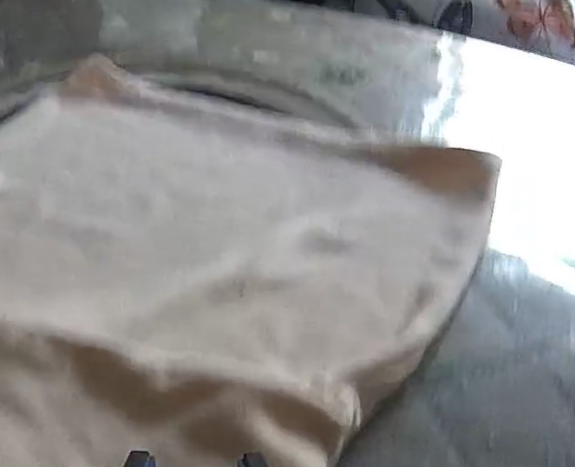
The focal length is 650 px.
- Give the 3D distance separating the spot at pixel column 441, row 465 and the spot at pixel column 199, row 230.
- 153 millimeters.
- Need depth of the spot at pixel column 31, row 321 from the camera.
- 236 millimeters.
- Range to the spot at pixel column 467, row 47?
- 548 millimeters.
